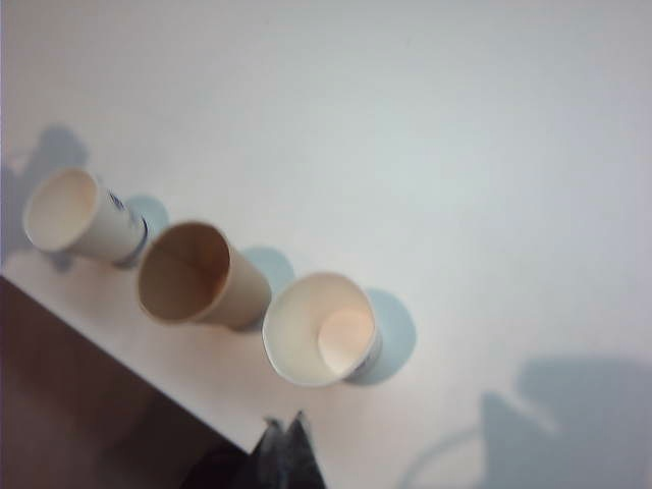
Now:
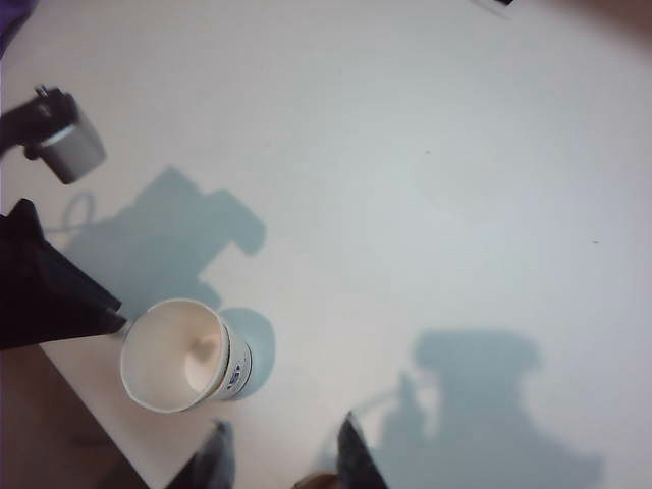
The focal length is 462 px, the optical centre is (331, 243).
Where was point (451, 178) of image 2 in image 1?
[288, 27]
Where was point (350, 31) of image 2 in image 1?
out of view
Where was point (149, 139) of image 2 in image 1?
[47, 82]
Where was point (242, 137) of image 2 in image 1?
[119, 54]
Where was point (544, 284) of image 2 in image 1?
[372, 79]
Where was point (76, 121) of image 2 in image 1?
moved
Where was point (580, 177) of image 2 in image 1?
out of view
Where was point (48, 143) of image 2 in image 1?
moved
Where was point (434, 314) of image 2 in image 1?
[289, 132]
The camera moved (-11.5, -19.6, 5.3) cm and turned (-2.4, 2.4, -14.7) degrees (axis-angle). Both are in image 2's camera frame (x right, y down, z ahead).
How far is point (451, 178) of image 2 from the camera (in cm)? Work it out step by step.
Match in image 1: (288, 27)
Lens distortion: small
Without the rotation = (288, 27) rotated by (2.4, -2.4, 14.7) degrees = (328, -4)
Disparity in y = -4 - 178 = -182 px
Pixels from centre = -4 - 243 = -247 px
Depth = (focal length * move down - pixels from centre * move ahead) / disparity = (462 * (-19.6) - (-247) * 5.3) / (-182) = (-9055.2 - (-1309.1)) / (-182) = -7746.1 / (-182) = 42.6 cm
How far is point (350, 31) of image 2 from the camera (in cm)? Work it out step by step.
Match in image 1: out of view, so can't triangulate
Estimated depth ≈ 49.9 cm
